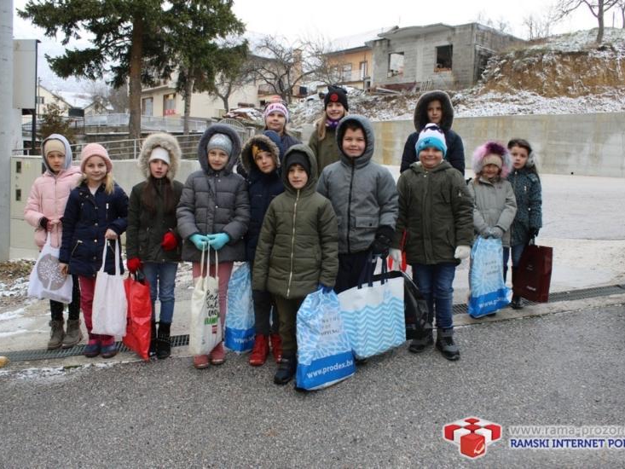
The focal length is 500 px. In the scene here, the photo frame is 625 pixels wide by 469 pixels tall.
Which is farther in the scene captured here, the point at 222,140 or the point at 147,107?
the point at 147,107

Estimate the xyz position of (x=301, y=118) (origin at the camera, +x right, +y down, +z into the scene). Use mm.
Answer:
(-613, -6444, 27803)

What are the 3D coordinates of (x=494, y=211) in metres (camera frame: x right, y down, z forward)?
(1.64, -0.21, 4.47)

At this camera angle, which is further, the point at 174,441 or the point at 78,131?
the point at 78,131

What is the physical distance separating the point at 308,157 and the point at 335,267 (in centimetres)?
78

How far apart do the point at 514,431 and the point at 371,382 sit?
96 centimetres

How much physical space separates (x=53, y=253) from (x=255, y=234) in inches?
64.6

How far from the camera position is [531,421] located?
287 cm

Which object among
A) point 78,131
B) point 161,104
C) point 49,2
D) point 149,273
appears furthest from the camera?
point 161,104

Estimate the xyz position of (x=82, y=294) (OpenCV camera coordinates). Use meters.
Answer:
(-1.81, 0.47, 3.97)

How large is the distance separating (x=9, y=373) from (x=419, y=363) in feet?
9.80

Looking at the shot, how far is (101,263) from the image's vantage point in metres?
3.84

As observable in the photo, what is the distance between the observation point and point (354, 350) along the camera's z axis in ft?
11.6

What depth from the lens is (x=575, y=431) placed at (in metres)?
2.78

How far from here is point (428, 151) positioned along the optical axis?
384 centimetres

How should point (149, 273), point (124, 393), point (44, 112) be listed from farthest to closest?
point (44, 112) > point (149, 273) > point (124, 393)

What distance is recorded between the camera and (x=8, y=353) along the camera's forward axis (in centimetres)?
409

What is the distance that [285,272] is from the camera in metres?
3.41

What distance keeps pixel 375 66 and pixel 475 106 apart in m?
12.4

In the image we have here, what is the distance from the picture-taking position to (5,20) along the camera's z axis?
21.3 feet

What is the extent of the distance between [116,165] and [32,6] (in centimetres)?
1197

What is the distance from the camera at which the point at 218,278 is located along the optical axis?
3809 mm

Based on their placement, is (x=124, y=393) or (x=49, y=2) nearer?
(x=124, y=393)
